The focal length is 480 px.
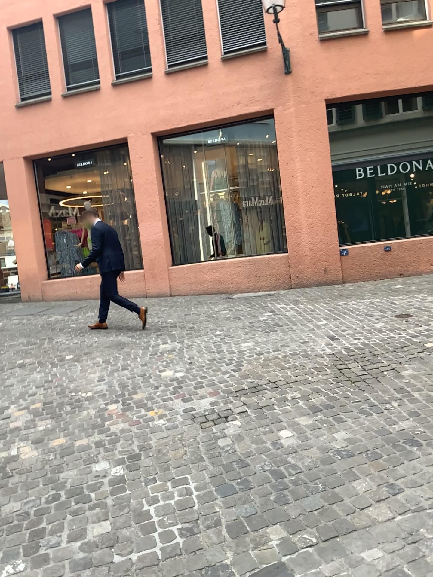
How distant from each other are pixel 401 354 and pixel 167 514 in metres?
2.82

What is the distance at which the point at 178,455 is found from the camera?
2.95 metres

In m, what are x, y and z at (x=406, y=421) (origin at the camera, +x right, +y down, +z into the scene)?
(1.21, 0.89, 3.04)

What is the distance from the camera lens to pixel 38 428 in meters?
3.58

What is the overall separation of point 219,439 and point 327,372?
1394 millimetres

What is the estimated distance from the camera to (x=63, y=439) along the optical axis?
3336mm

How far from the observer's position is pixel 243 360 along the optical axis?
4656 mm

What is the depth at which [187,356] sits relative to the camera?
4.96 m

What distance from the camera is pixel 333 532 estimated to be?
2.14m

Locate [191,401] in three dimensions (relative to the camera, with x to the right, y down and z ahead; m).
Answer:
(-0.19, 0.95, 3.79)

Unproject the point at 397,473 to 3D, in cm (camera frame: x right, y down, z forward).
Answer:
(95, 100, 250)

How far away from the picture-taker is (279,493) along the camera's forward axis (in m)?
2.45

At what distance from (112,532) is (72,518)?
271 mm

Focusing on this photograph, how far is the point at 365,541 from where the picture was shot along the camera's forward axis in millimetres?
2061

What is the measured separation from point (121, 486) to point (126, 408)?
1139mm

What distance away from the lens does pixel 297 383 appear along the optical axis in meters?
3.92

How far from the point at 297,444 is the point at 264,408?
617 mm
